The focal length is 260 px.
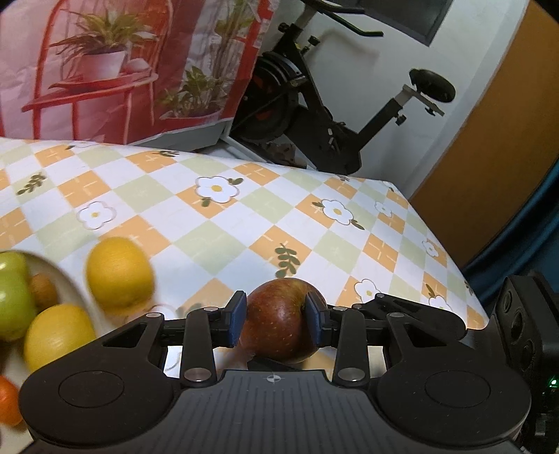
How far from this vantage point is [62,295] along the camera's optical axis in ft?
0.50

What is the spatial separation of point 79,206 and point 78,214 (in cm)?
1.4

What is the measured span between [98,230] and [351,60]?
139.5cm

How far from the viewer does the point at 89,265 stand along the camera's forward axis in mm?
151

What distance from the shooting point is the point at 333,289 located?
27.9cm

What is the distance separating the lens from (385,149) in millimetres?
1250

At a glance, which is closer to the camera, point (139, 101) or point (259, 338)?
point (259, 338)

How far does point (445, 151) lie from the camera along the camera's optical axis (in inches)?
25.75

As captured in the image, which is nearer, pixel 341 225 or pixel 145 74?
pixel 341 225

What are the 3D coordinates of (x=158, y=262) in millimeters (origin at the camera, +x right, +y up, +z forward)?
(-108, -25, 227)

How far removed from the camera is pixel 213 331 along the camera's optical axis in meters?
0.10

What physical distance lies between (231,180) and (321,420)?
336 mm

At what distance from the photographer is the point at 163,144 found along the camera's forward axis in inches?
36.85

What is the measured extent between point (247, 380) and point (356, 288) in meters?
0.26

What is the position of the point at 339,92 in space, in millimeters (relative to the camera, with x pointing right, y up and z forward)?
(352, 770, 1224)

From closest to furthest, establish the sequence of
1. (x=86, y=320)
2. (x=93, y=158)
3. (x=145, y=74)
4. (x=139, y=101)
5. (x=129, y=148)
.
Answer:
(x=86, y=320)
(x=93, y=158)
(x=129, y=148)
(x=145, y=74)
(x=139, y=101)

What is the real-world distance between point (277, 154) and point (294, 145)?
0.11 m

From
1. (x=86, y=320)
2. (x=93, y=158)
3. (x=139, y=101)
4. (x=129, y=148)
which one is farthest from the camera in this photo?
(x=139, y=101)

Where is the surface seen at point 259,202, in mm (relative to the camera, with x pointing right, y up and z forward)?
(-19, 43, 339)

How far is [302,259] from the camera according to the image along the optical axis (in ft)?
0.97

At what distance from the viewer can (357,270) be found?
313mm

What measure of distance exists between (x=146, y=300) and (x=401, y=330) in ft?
0.55

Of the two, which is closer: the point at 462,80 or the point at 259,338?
the point at 259,338
